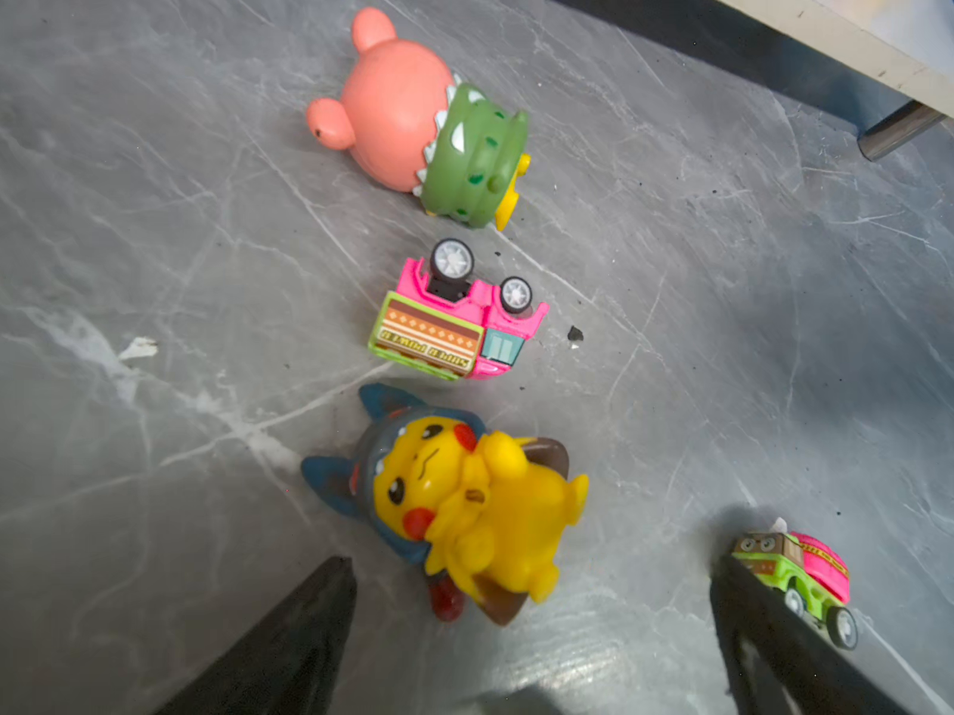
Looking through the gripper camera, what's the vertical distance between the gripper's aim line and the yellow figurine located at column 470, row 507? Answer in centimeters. 1.0 up
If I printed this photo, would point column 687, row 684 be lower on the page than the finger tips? yes
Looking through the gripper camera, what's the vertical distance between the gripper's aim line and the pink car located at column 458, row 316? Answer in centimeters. 4.1 up
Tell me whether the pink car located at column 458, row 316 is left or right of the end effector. left
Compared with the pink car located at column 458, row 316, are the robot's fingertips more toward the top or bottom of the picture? bottom
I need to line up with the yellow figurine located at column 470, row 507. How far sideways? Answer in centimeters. 1.5 to the left
